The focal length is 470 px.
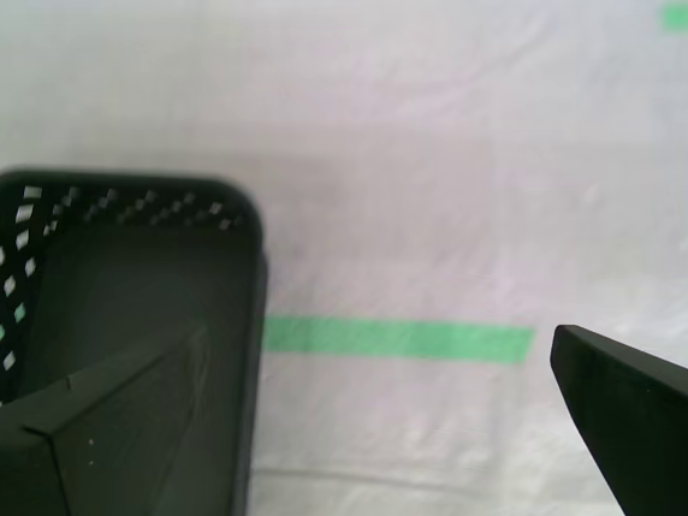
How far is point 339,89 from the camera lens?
0.281m

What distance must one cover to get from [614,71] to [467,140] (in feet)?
0.343

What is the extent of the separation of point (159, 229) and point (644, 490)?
0.787ft

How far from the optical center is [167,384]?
0.085 meters

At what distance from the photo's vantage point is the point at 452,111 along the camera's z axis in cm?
27.7

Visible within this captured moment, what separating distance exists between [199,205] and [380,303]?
0.348 ft

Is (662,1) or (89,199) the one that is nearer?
(89,199)

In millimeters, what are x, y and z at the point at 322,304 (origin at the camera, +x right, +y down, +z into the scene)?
(-11, 25, 250)

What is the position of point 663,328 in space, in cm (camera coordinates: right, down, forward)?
(17.0, 3.8, 24.6)

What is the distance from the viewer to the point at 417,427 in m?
0.234

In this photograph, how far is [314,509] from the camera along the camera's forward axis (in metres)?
0.225

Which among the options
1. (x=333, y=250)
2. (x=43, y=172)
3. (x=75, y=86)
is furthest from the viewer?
(x=75, y=86)

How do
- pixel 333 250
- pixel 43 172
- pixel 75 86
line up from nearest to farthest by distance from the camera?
pixel 43 172, pixel 333 250, pixel 75 86

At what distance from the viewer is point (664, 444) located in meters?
0.075

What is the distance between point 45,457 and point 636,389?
9.0cm

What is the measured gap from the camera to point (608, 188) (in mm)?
265

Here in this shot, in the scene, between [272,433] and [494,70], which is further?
[494,70]

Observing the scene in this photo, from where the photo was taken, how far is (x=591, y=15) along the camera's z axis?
0.293 meters

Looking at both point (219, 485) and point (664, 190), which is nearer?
point (219, 485)

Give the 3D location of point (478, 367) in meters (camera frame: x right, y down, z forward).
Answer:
(0.070, 0.057, 0.242)

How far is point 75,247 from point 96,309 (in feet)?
0.124

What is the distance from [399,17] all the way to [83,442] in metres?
0.299

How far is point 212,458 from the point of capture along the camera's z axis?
229 mm
